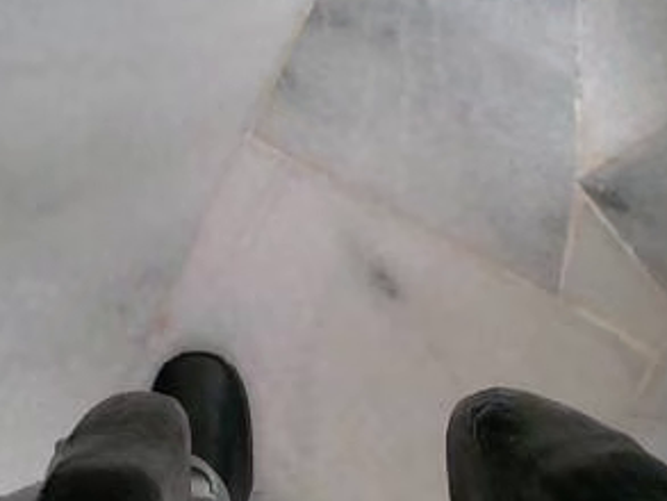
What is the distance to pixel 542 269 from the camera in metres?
0.677

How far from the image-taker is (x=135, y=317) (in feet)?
2.086

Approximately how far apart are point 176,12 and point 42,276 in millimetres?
205

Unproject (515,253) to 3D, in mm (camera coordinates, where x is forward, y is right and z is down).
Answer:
(674, 123, 4)

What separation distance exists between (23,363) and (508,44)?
39.9 centimetres

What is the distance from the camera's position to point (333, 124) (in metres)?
0.657

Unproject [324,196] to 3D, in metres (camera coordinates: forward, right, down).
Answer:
(0.653, -0.008, -0.036)

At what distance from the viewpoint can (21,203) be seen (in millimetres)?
634

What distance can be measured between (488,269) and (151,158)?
24.7 centimetres

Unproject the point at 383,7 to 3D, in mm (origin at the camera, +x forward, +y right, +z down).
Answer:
(665, 31, -163)

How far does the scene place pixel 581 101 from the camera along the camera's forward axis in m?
0.681

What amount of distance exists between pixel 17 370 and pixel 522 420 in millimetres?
591

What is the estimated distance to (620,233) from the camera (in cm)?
68.3

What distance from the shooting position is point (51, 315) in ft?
2.071

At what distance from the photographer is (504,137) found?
2.202ft

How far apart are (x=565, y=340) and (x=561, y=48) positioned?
19.8 cm

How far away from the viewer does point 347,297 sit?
65.6cm

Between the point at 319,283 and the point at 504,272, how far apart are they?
0.129 m
